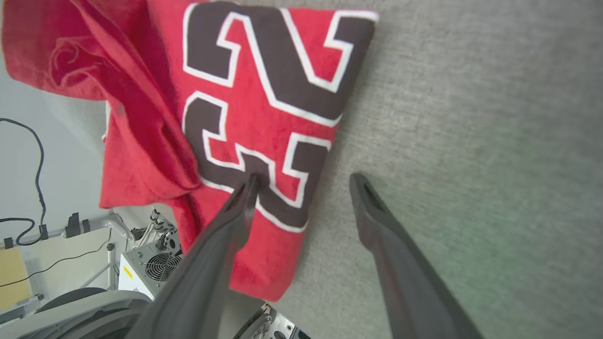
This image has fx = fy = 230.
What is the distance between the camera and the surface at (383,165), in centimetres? 9.1 cm
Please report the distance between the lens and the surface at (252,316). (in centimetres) 38.2 cm
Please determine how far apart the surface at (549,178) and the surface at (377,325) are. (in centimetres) 9.5 cm
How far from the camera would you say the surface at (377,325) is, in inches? 4.4 in
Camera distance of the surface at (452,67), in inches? 2.9 in
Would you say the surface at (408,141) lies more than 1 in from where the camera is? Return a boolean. true
